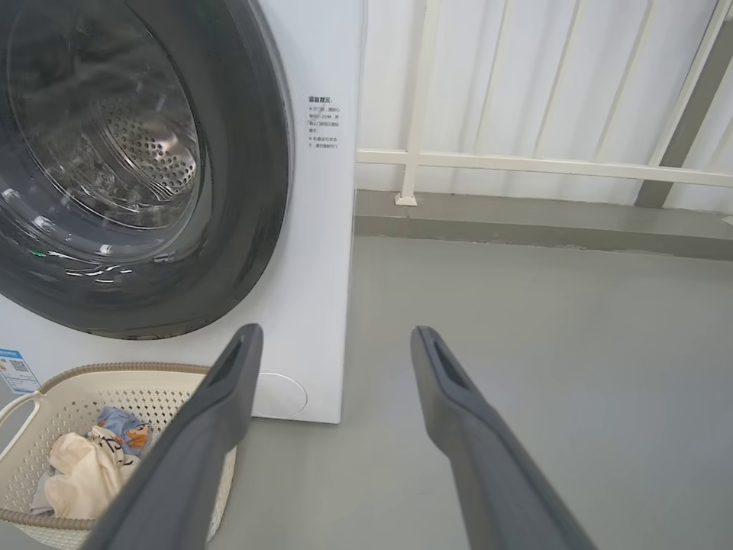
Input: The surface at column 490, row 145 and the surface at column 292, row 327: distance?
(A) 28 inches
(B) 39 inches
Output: B
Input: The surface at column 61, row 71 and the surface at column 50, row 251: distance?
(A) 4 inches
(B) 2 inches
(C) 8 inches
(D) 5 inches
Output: C
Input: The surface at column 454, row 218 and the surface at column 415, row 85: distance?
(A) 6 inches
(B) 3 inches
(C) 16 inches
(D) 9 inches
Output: C
